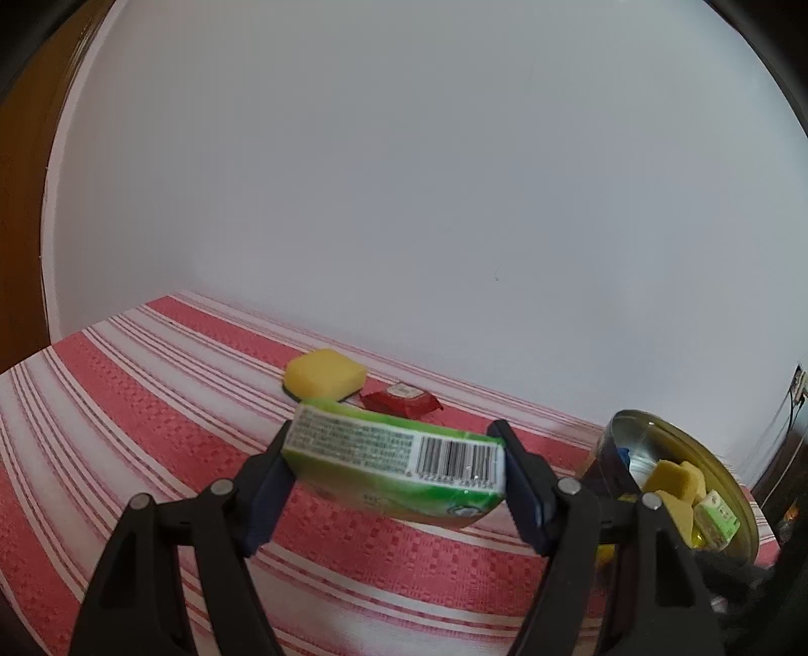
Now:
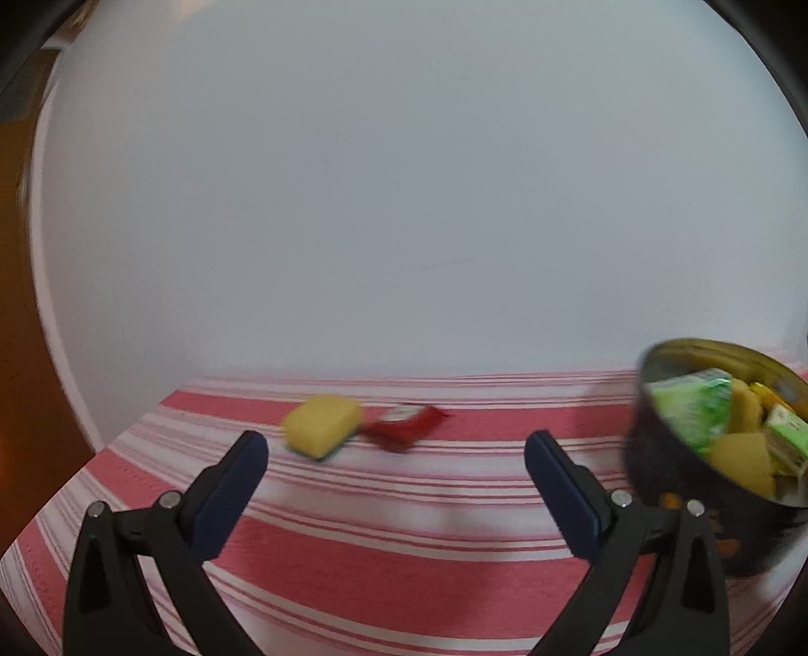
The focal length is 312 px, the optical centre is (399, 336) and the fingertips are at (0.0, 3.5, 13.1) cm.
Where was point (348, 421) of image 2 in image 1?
[350, 384]
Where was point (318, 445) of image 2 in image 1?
[317, 398]
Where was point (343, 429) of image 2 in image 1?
[345, 390]
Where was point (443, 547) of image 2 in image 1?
[425, 522]
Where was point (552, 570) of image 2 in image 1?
[516, 565]
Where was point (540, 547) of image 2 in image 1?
[505, 541]
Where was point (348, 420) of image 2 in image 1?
[351, 383]
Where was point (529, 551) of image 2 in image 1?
[497, 543]
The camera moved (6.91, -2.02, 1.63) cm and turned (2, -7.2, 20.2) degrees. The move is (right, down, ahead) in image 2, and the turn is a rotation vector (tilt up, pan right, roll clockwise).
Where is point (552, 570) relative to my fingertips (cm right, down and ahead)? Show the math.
In image 1: (516, 565)
Lens distortion: too large to triangulate
Depth ~ 15.6 cm
Right of the camera ~ 11.0 cm
Down from the camera ~ 16.9 cm
From the fingertips = (right, down, depth) - fingertips = (11.0, 16.9, 15.6) - (0.0, 3.5, 13.1) = (11.0, 13.4, 2.5) cm
Between the fingers? no
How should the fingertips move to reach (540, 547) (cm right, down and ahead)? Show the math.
In image 1: (505, 541)
Lens distortion: too large to triangulate
Depth ~ 17.8 cm
Right of the camera ~ 10.6 cm
Down from the camera ~ 16.0 cm
From the fingertips = (right, down, depth) - fingertips = (10.6, 16.0, 17.8) - (0.0, 3.5, 13.1) = (10.6, 12.5, 4.7) cm
Between the fingers? no
